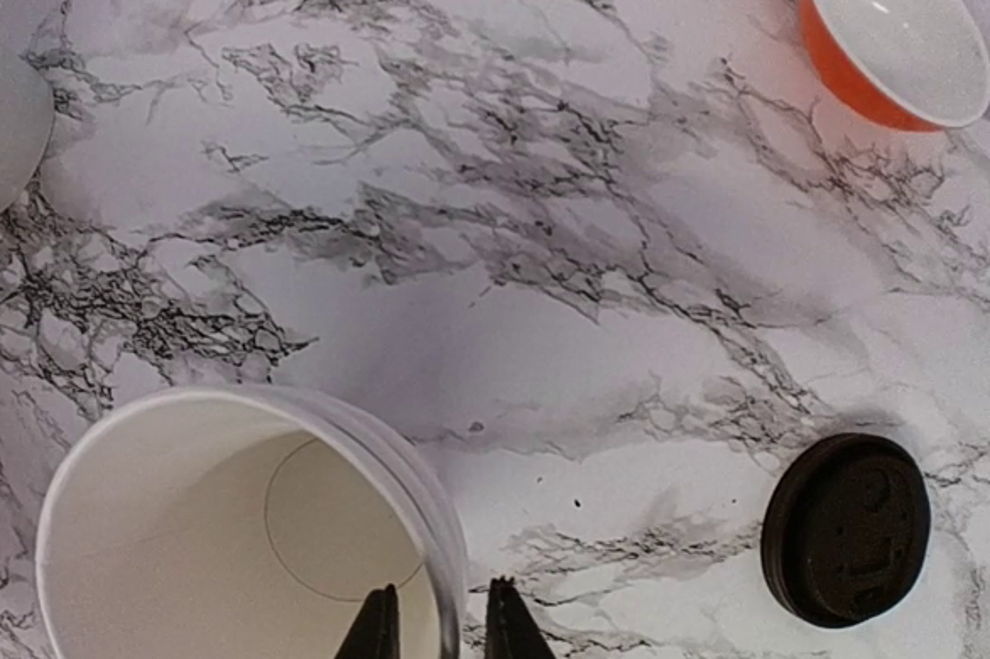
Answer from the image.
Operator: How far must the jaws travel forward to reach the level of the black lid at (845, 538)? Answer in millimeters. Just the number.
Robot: 68
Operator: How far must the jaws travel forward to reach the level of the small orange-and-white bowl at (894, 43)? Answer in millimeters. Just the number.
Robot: 202
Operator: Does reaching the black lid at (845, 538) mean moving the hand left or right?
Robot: right
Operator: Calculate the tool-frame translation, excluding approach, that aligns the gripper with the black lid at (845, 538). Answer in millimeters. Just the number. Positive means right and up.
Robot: (170, -78)
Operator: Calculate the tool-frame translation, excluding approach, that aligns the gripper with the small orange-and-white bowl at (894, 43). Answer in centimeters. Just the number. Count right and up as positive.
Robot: (24.8, 12.4)
